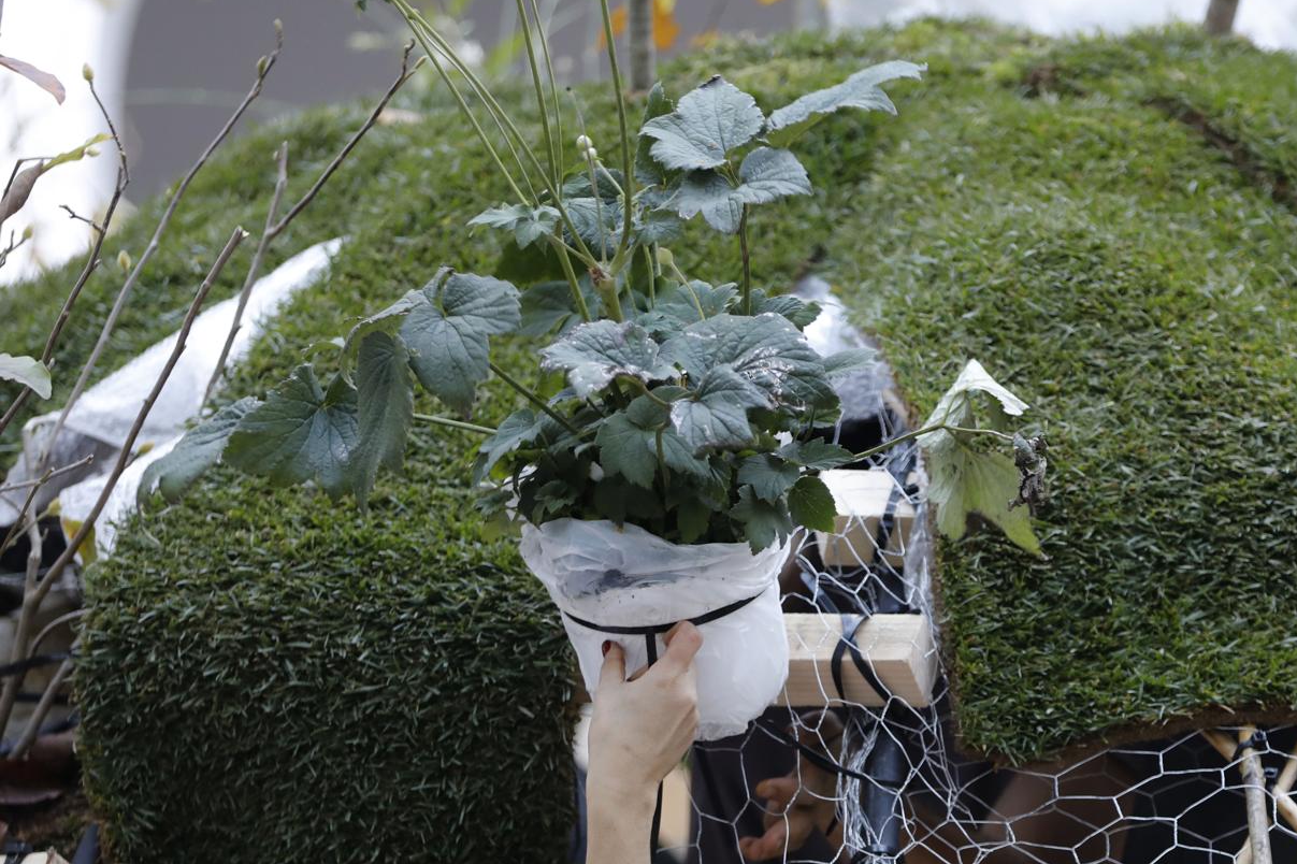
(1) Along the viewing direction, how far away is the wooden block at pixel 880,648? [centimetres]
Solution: About 131.4 centimetres.
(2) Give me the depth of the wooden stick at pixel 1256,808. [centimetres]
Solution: About 127.9 centimetres.
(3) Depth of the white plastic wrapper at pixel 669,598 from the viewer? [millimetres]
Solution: About 1149 millimetres.
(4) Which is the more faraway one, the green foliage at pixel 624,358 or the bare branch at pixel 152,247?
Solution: The bare branch.
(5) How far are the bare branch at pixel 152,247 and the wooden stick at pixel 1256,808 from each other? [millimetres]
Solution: About 943 millimetres.
